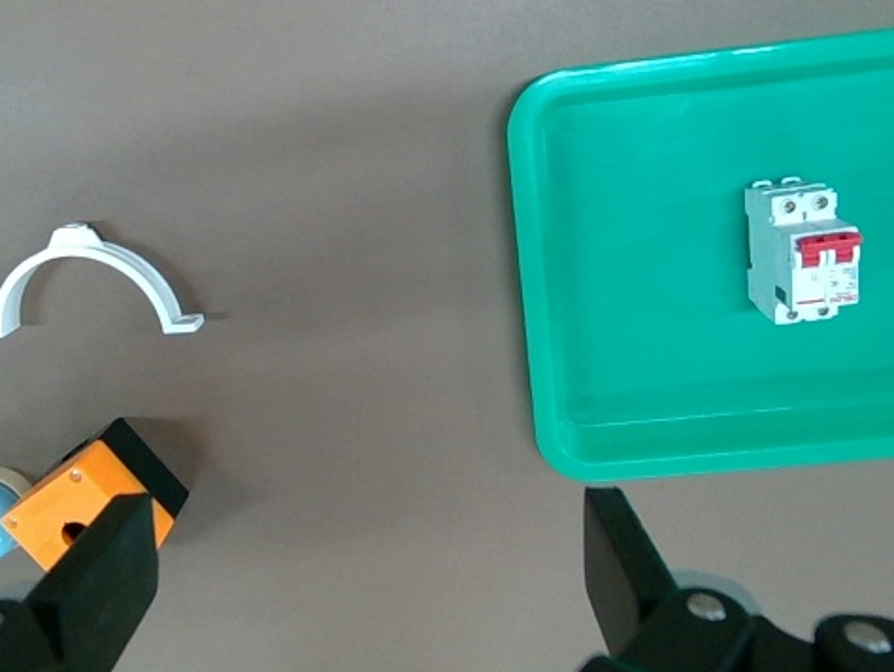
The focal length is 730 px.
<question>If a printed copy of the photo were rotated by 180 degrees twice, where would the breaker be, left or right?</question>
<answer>right</answer>
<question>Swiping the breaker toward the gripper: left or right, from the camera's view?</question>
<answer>left</answer>
